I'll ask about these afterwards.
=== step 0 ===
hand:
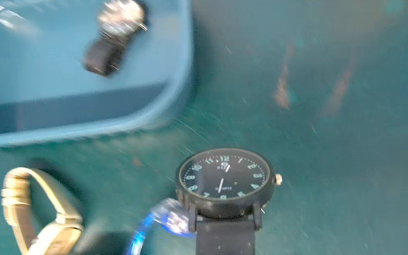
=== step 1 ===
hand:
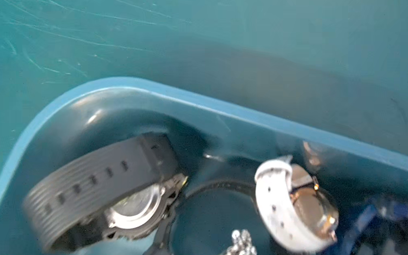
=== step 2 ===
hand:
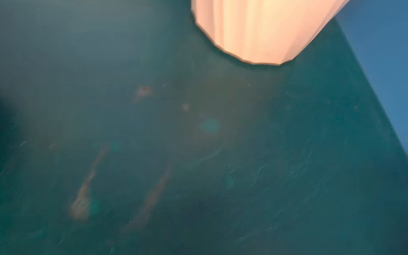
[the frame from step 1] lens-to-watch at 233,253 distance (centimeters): 9.1
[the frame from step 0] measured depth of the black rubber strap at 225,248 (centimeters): 9.0
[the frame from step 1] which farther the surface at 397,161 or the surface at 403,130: surface at 403,130
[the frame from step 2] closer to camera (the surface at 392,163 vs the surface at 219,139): surface at 219,139
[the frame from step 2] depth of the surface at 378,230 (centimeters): 25.6
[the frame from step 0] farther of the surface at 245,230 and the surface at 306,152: surface at 306,152
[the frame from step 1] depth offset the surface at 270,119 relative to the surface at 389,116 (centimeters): -6.3
